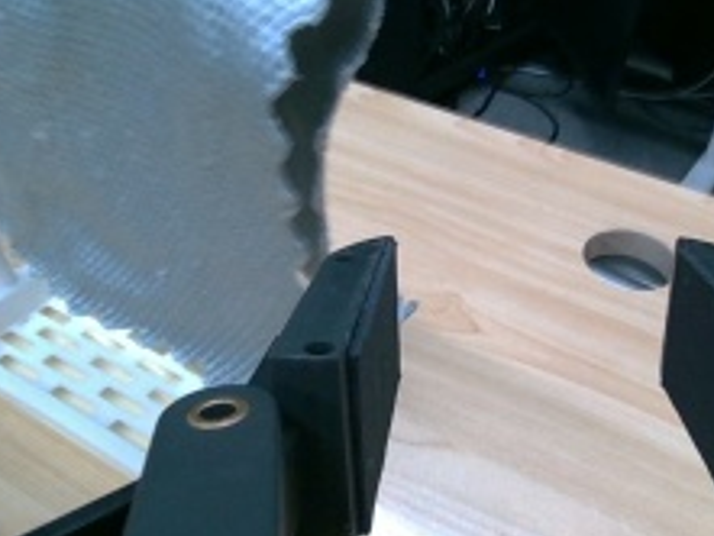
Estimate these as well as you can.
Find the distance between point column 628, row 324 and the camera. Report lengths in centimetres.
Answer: Point column 628, row 324 sits about 31.4 cm away.
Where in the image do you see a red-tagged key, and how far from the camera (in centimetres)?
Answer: The camera can't see the red-tagged key from here.
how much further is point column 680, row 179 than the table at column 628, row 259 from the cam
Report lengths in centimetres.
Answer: The gap is 115.1 cm.
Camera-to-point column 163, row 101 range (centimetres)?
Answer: Roughly 16.1 cm from the viewpoint.
